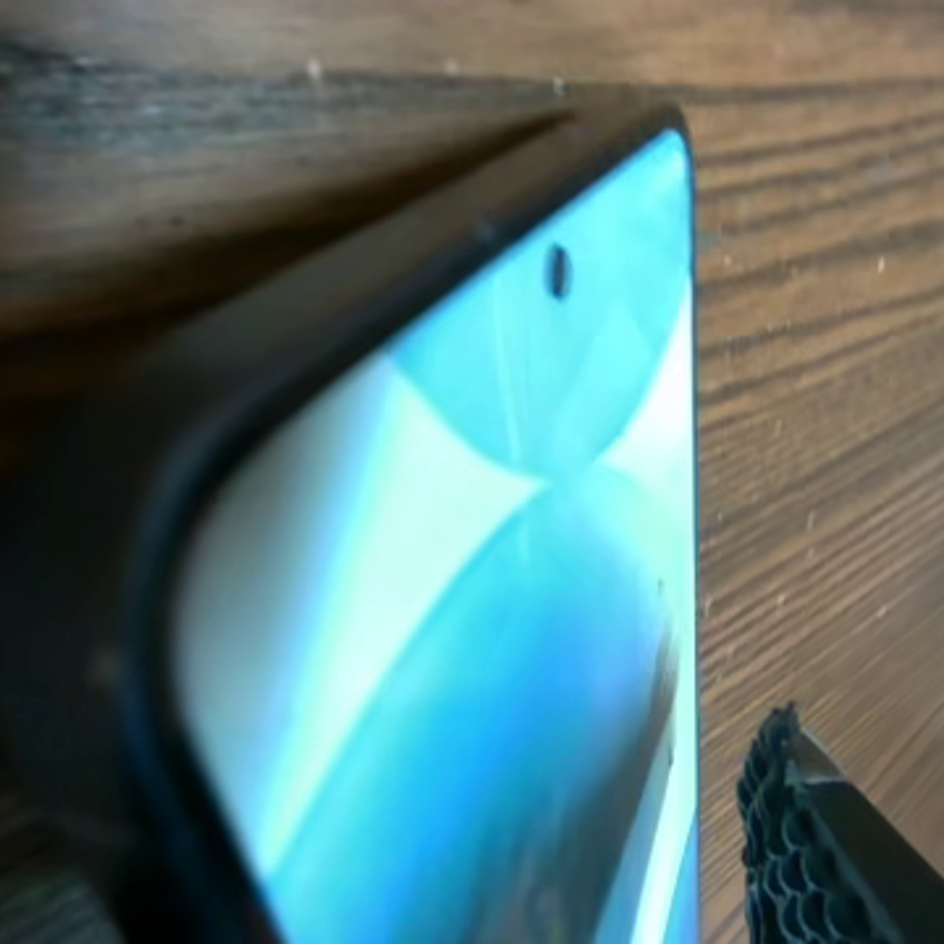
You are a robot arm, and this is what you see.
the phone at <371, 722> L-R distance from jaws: 1.2 cm left.
